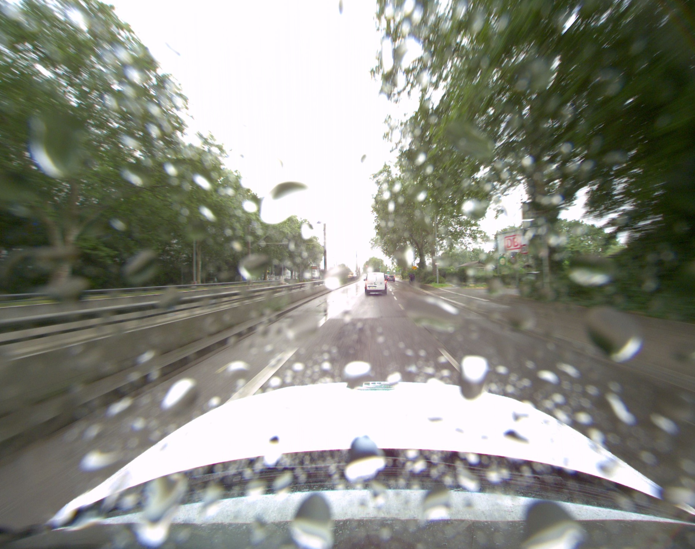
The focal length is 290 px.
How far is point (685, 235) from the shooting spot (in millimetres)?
7414

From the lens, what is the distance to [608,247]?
35.9ft

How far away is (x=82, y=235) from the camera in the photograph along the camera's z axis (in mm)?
29121

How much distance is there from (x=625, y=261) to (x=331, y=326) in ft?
34.6

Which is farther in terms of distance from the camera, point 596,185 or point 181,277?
point 181,277

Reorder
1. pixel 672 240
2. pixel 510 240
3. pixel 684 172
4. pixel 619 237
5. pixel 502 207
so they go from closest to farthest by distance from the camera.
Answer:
pixel 684 172, pixel 672 240, pixel 619 237, pixel 502 207, pixel 510 240

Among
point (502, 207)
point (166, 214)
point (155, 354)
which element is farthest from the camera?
point (166, 214)

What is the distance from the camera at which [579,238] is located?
39637 millimetres

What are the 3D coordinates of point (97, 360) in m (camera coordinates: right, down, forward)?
(-3.47, 1.19, 4.30)

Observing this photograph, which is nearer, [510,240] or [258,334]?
[258,334]

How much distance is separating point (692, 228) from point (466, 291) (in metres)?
16.4

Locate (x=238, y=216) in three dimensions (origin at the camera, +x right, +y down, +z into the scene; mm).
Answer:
(-16489, -8629, 45320)

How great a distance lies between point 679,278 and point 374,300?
16.0 m

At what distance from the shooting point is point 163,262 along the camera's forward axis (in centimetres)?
5609

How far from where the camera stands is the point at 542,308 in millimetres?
10878

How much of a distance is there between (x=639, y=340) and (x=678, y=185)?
4966 millimetres

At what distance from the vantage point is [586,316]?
8747 mm

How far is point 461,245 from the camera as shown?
147 feet

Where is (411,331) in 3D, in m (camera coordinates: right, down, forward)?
(1.72, 1.50, 7.66)

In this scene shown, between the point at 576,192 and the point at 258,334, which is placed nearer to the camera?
the point at 258,334

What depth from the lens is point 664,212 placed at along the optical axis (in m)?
7.22

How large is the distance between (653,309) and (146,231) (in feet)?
149

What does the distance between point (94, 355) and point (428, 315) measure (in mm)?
9346
